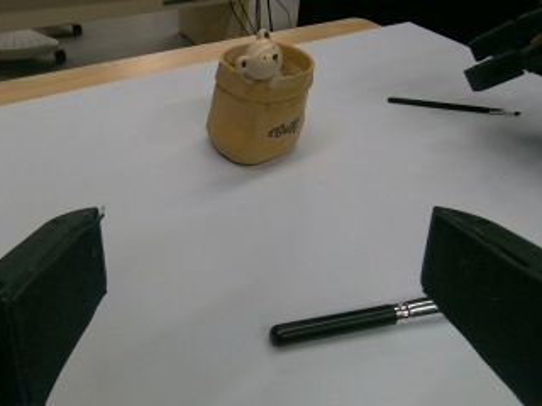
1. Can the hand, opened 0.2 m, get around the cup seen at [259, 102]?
Yep
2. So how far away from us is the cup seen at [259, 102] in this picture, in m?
That's 0.272 m.
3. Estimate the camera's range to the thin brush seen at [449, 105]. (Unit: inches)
16.3 in, roughly.
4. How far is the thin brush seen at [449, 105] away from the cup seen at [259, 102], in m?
I'd say 0.271 m.
